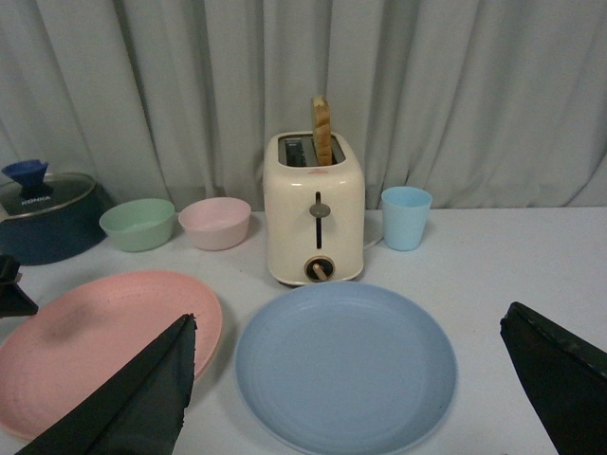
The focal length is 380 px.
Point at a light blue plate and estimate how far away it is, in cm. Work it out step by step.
Pixel: (346, 365)
Opposite edges: (235, 368), (456, 368)
Size in pixels = 456 - 235 = 221 px
True size ≈ 22.3 cm
Distance = focal length * true size / size in pixels = 380 * 22.3 / 221 = 38.3 cm
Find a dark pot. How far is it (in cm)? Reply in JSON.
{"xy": [43, 213], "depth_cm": 55.7}
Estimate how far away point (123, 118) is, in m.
0.619
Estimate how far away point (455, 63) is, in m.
0.570
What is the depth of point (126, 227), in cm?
66.9
